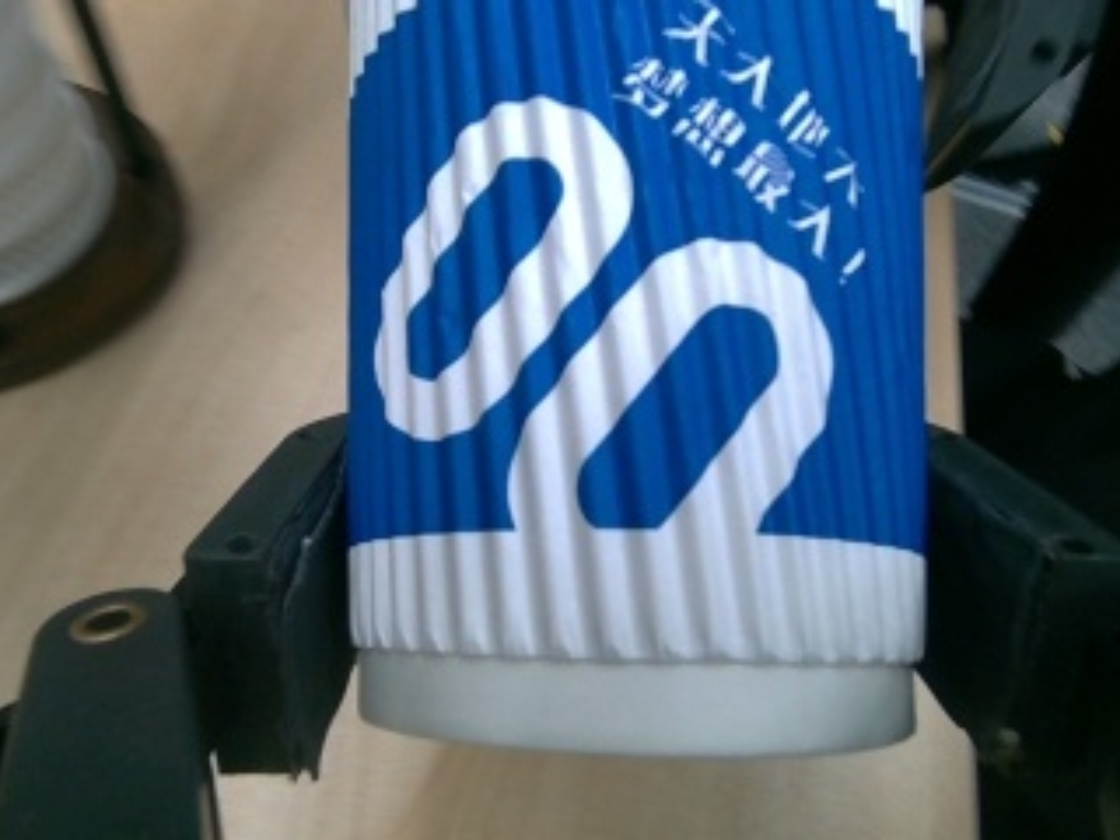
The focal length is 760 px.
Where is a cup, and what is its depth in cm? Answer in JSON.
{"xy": [631, 351], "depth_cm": 5.9}
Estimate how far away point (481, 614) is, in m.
0.06
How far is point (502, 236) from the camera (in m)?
0.06
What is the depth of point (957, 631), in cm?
7.5
